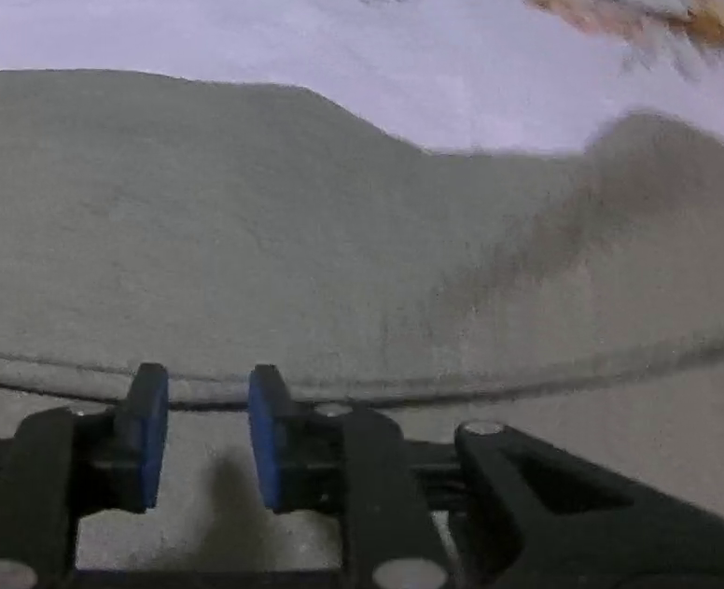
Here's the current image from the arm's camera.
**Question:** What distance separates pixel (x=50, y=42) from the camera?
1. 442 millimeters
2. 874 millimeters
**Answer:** 1

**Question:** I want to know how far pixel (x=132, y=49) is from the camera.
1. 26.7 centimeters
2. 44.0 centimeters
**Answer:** 2

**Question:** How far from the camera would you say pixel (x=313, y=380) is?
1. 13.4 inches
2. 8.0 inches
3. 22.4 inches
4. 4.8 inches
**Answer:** 2

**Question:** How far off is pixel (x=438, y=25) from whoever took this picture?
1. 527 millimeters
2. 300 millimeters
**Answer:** 1

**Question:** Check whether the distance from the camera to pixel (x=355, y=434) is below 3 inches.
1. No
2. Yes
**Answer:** 1

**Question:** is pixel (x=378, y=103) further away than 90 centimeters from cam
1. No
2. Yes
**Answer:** 1

